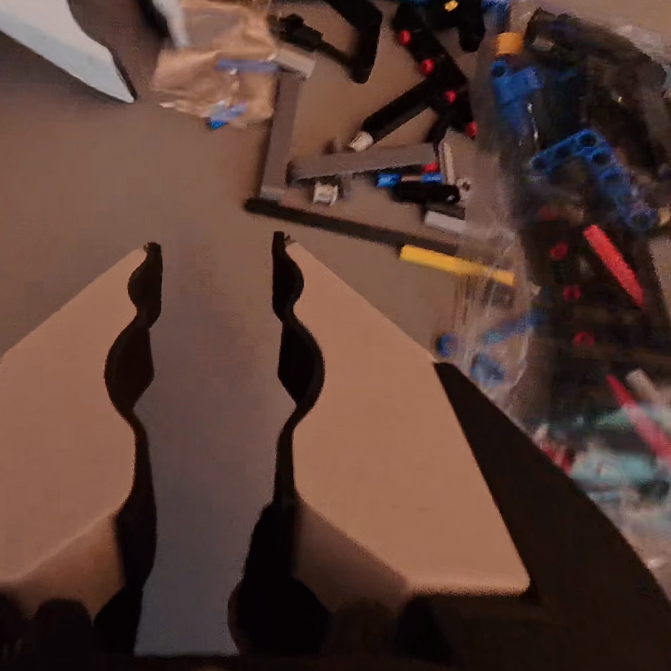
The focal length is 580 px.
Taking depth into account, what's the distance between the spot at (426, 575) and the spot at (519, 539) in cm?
Approximately 1.3 cm
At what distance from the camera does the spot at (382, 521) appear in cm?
Approximately 7.3 cm
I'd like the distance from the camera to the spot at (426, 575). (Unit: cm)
Approximately 6.9 cm
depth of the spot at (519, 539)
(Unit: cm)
Approximately 7.5 cm
